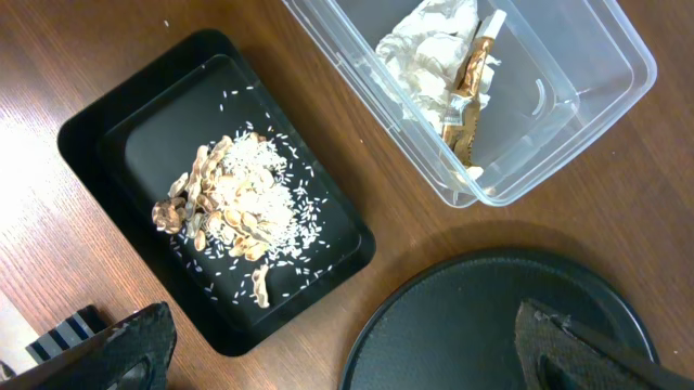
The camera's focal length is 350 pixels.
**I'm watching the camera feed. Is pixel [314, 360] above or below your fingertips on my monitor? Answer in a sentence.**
Pixel [314, 360] appears below the fingertips in the picture.

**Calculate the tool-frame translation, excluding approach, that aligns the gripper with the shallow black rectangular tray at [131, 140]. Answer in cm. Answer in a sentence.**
Aligning the claw with the shallow black rectangular tray at [131, 140] in the end effector's frame takes 22.0 cm left and 3.5 cm down.

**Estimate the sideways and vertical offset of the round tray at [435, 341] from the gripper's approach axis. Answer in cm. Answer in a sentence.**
In gripper coordinates, pointing the fingers straight at the round tray at [435, 341] calls for a shift of 9.8 cm right and 24.2 cm down.

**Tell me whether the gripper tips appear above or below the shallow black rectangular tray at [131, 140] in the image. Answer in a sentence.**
The gripper tips appear below the shallow black rectangular tray at [131, 140] in the image.

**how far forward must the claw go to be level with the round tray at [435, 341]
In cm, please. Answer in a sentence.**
Projected onto the approach axis, the distance from the fingertips to the round tray at [435, 341] comes to 20.5 cm.

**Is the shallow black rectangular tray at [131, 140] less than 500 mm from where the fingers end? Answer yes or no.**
yes

